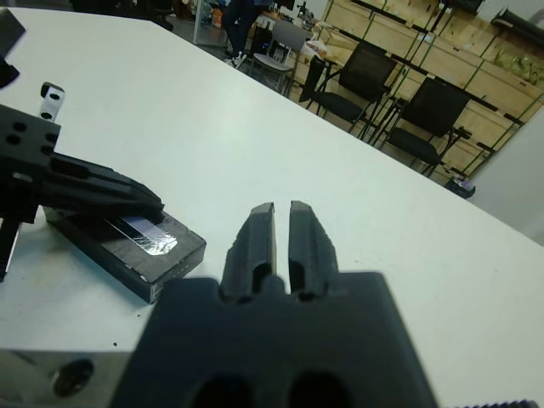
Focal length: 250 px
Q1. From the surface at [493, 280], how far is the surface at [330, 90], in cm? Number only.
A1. 268.5

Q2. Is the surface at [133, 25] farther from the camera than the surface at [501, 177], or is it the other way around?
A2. surface at [501, 177]

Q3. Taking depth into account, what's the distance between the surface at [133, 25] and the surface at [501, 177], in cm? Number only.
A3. 282.5

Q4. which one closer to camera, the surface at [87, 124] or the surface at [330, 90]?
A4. surface at [87, 124]

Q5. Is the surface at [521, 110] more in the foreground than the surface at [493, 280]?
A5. no

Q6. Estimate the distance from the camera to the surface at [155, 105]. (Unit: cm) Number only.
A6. 38.4

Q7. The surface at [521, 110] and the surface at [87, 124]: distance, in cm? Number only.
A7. 293.7

